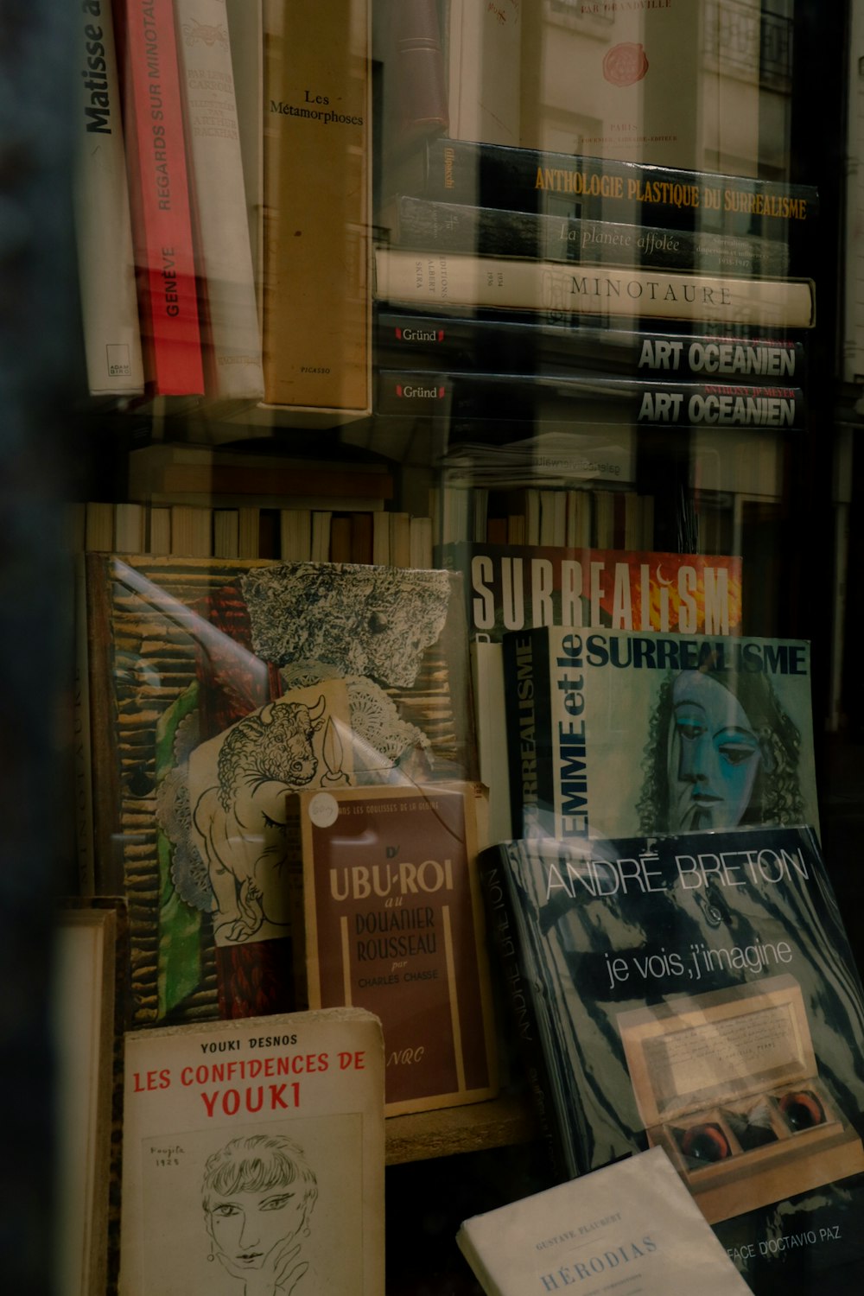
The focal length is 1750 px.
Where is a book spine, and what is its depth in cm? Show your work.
Pixel: (589, 290)
Edges: (376, 275), (811, 306)
Size in the image = sqrt((811 - 376)^2 + (306 - 275)^2) = 436 px
True size: about 31.0 cm
Distance from the camera = focal length * true size / size in the image = 1750 * 31.0 / 436 = 124.4 cm
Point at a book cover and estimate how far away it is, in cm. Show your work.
Pixel: (251, 741)
Edges: (135, 1021), (341, 567)
Size in the image = sqrt((341 - 135)^2 + (1021 - 567)^2) = 499 px
True size: about 31.5 cm
Distance from the camera = focal length * true size / size in the image = 1750 * 31.5 / 499 = 110.5 cm
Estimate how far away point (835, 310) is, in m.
1.326
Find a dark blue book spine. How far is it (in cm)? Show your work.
Pixel: (578, 347)
Edges: (376, 336), (803, 363)
Size in the image = sqrt((803 - 376)^2 + (363 - 336)^2) = 428 px
True size: about 30.3 cm
Distance from the camera = focal length * true size / size in the image = 1750 * 30.3 / 428 = 123.9 cm
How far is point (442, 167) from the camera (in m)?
1.195
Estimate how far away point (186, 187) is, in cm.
106.9
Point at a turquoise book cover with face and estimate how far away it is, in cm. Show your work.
Pixel: (657, 733)
Edges: (509, 728), (812, 736)
Size in the image = sqrt((812 - 509)^2 + (736 - 728)^2) = 303 px
True size: about 21.1 cm
Distance from the camera = focal length * true size / size in the image = 1750 * 21.1 / 303 = 121.9 cm
